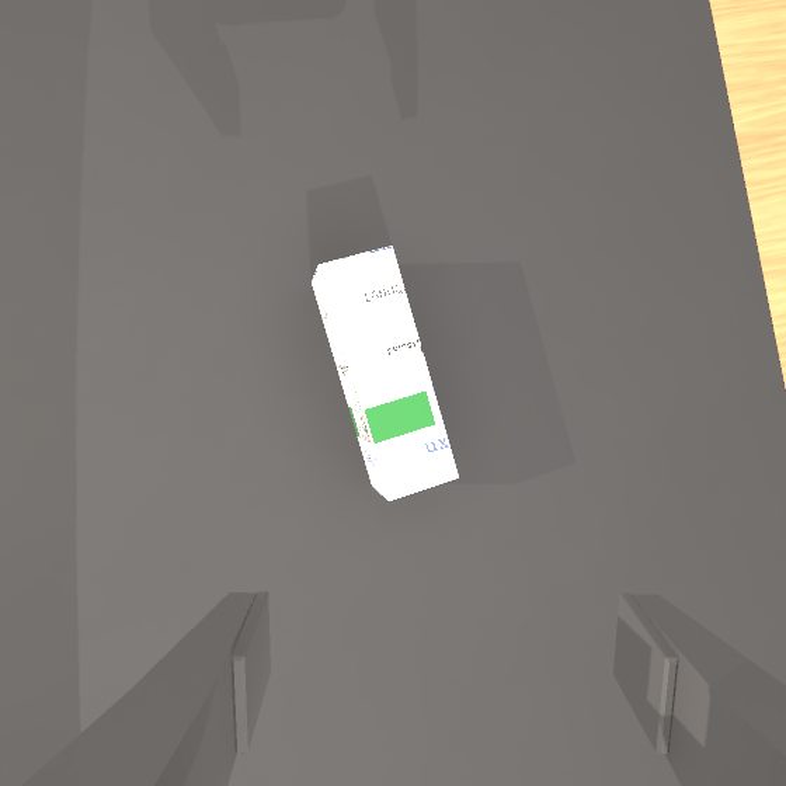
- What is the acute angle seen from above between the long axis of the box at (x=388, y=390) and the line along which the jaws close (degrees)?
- 73 degrees
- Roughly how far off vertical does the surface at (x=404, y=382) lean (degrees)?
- 90 degrees
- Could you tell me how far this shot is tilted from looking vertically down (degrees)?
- 11 degrees
